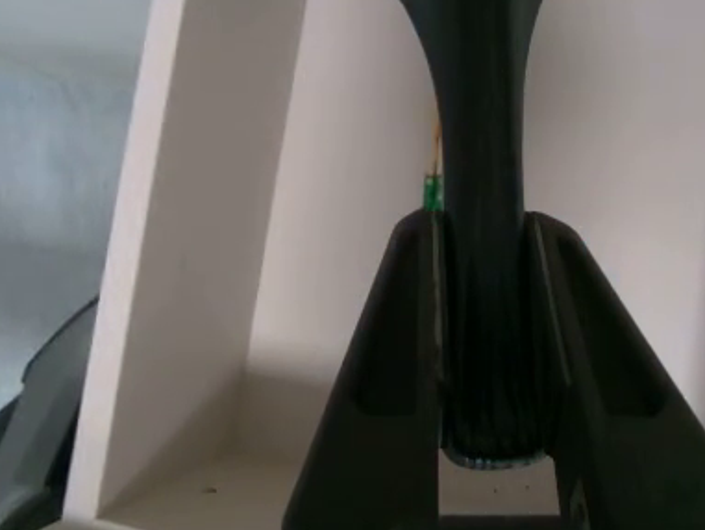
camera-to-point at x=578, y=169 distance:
391 mm
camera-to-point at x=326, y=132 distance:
437 mm
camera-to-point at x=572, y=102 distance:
388 mm
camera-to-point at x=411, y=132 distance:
428 mm
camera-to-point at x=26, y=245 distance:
1022 mm
